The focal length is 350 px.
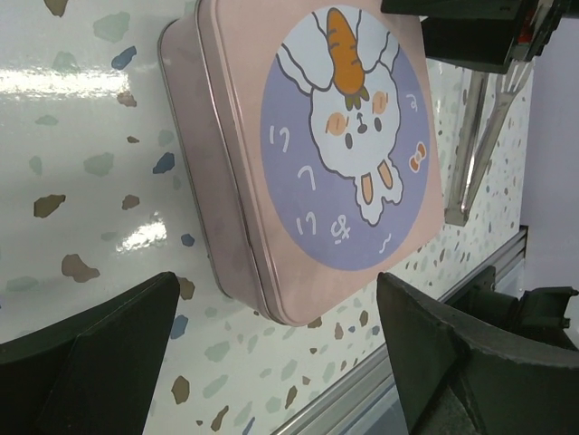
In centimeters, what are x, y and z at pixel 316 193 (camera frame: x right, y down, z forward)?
(1.2, -1.5, 19.8)

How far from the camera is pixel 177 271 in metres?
0.22

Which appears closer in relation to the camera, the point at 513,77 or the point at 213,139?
the point at 213,139

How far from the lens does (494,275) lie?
61.6 cm

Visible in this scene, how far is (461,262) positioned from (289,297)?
42.5 centimetres

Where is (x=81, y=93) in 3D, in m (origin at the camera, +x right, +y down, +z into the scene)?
(-0.105, -0.062, 0.172)

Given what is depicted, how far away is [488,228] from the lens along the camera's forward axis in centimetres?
59.2

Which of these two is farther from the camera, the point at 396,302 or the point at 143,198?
the point at 143,198

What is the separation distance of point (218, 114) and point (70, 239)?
0.324 ft

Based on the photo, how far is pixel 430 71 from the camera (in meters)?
0.39

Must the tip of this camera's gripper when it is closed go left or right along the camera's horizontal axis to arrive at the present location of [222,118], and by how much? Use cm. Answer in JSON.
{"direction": "left", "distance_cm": 2.7}

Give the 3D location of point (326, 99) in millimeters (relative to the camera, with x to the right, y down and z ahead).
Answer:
(17, -67, 196)

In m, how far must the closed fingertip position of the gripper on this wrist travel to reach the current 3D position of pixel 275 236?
0.04

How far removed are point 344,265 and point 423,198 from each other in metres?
0.10

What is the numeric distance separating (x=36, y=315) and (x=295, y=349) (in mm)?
196

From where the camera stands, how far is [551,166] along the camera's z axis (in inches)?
26.59

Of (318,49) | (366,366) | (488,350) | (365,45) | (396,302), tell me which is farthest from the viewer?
(366,366)

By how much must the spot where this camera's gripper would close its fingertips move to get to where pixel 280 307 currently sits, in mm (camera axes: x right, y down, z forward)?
(0, 23, 42)

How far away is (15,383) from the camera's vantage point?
0.197ft

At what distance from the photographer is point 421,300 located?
0.349 ft

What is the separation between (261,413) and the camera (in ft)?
0.95

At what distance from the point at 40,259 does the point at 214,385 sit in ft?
0.48

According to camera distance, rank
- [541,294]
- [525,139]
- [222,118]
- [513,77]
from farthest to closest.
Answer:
1. [525,139]
2. [513,77]
3. [541,294]
4. [222,118]

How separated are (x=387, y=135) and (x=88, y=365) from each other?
213mm

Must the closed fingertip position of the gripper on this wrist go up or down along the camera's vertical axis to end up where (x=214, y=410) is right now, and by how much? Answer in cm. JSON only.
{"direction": "down", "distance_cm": 11.4}

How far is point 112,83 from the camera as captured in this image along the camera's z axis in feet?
0.59
